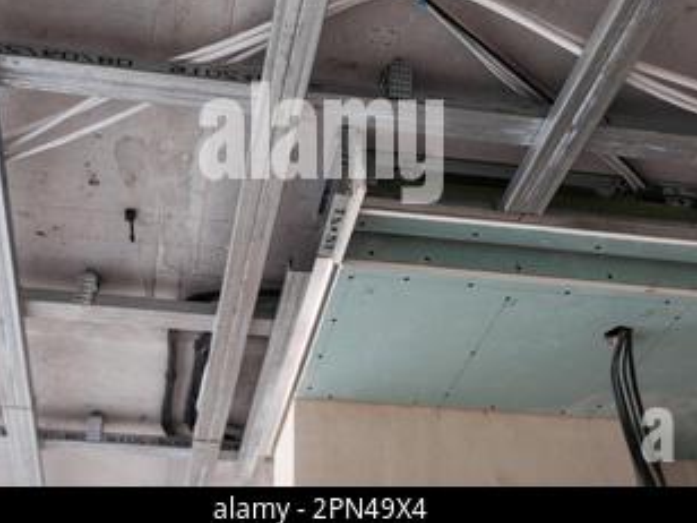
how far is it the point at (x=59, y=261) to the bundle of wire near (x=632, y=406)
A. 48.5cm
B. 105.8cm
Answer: B
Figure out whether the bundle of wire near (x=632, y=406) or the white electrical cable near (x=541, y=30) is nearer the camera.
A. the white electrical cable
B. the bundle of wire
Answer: A
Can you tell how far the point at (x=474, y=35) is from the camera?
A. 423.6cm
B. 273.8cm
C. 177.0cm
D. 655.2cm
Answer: C
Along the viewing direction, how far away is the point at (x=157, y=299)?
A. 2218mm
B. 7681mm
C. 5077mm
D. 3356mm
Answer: A
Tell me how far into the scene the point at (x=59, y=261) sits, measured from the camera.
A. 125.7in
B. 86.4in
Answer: B
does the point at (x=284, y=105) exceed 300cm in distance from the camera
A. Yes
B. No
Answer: B
